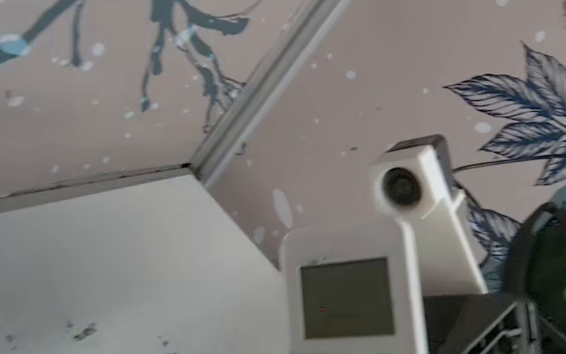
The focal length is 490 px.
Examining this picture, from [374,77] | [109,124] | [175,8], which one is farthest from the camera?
[374,77]

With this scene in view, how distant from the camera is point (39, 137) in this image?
1.774 feet

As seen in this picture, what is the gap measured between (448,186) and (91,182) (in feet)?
1.75

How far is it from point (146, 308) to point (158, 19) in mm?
290

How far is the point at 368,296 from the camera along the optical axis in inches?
7.09

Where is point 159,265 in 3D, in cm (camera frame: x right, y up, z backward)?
(-14.2, -9.8, -59.0)

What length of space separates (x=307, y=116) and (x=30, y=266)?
44.9 centimetres

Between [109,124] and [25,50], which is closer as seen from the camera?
[25,50]

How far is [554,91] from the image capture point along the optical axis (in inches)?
24.80

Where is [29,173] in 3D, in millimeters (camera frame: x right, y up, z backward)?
(-274, 3, -566)

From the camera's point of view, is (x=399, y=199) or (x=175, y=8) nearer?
(x=399, y=199)

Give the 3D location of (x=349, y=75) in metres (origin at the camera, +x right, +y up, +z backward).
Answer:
(0.106, 0.146, -0.752)

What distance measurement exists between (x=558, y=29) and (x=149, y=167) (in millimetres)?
602

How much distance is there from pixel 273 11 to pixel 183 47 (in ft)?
0.51

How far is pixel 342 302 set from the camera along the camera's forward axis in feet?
0.60

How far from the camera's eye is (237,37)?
0.69m

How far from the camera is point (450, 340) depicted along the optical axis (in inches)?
7.53

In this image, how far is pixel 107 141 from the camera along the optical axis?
636 millimetres

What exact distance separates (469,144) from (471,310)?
51.9cm

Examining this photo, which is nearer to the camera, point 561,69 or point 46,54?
point 46,54

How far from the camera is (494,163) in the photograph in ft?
2.20

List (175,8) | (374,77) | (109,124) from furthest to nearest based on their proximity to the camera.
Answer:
(374,77)
(109,124)
(175,8)

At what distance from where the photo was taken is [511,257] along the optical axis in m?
0.30
